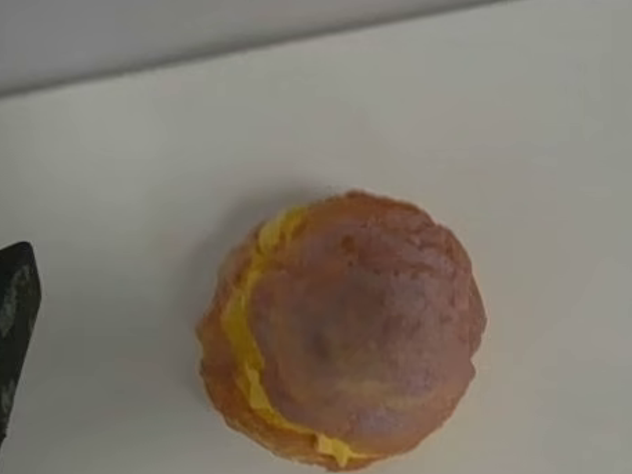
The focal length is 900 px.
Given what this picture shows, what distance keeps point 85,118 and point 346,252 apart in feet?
0.416

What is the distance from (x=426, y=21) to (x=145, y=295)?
0.424 feet

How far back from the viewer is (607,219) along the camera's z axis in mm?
278

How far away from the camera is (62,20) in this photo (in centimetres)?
27.2

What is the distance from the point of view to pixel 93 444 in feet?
0.897

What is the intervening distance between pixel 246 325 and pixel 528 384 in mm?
92

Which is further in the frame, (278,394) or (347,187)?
(347,187)

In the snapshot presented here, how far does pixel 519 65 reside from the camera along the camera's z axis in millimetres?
295

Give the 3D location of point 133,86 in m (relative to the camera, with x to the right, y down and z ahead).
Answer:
(-0.062, -0.051, 0.304)

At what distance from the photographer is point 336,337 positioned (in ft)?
0.702

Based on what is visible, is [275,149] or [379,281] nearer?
[379,281]

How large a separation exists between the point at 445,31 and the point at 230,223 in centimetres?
9.6

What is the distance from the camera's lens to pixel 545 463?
261 mm

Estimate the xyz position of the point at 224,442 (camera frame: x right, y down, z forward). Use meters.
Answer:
(-0.028, 0.063, 0.270)

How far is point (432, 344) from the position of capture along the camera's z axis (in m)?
0.216

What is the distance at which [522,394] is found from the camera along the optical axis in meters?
0.266

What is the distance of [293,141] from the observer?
29.4cm

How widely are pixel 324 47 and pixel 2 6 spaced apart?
0.338 feet

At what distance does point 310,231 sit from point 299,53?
0.095 metres

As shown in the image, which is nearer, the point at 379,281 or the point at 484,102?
the point at 379,281

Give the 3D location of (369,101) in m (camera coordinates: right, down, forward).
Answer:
(0.017, -0.044, 0.296)
